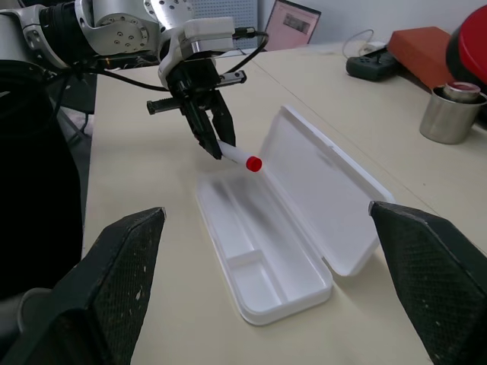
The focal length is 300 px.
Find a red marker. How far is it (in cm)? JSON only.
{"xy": [233, 153], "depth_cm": 34.5}
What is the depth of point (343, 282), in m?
0.296
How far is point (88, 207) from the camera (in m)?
0.373
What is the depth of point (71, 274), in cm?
6.2
